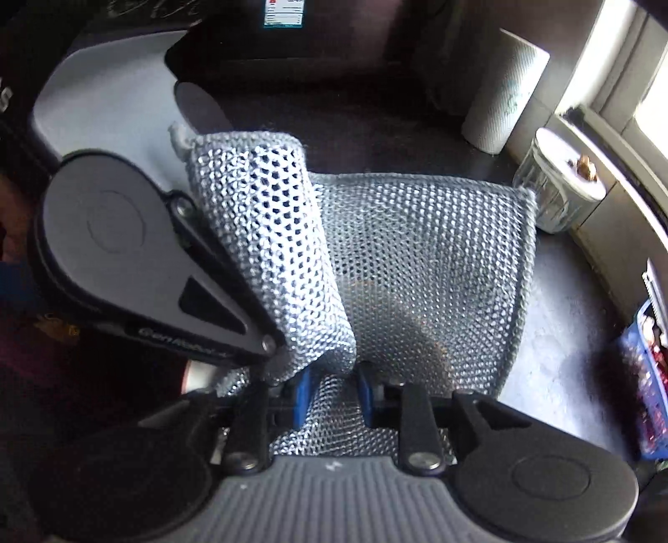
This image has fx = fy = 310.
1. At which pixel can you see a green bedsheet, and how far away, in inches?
Not in this picture.
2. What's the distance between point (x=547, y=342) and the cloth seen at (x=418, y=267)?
Approximately 7.1 inches.
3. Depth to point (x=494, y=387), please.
Approximately 4.1 inches.
